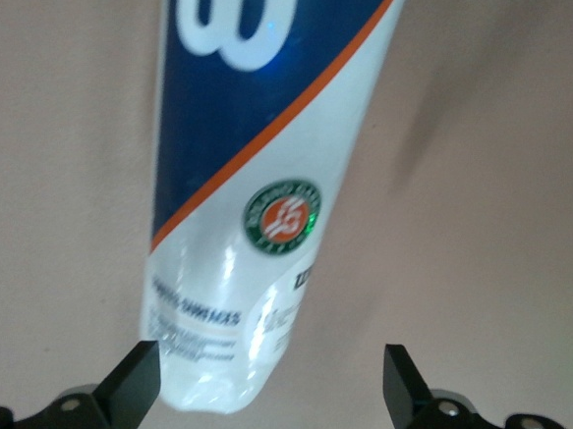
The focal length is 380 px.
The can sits 3.9 in from the camera.
